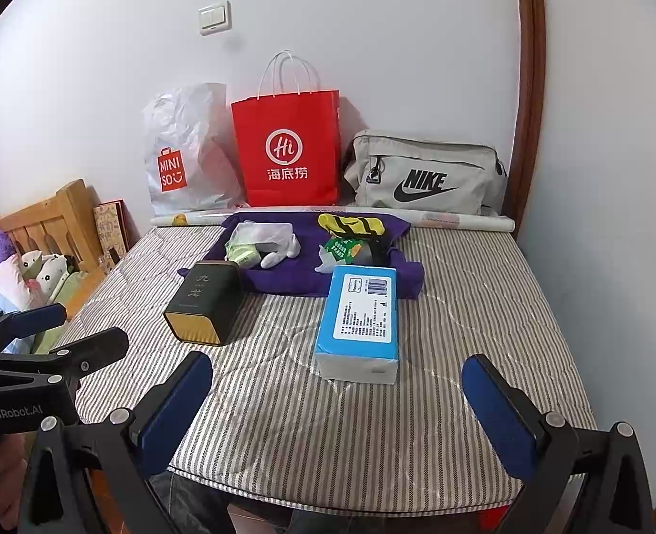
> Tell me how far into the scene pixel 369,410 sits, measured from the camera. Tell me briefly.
Looking through the camera, pixel 369,410 is about 12.0 in away.
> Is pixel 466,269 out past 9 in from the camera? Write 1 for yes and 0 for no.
1
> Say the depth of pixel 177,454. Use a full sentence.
From where the picture was taken, pixel 177,454 is about 10.0 in away.
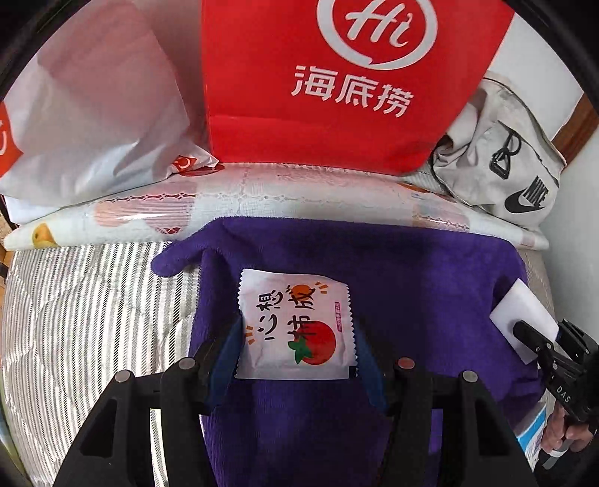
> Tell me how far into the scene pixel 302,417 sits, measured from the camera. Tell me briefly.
Looking through the camera, pixel 302,417 is about 4.8 in away.
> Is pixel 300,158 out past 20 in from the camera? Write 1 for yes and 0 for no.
0
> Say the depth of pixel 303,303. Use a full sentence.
From where the picture was taken, pixel 303,303 is about 4.5 in away.
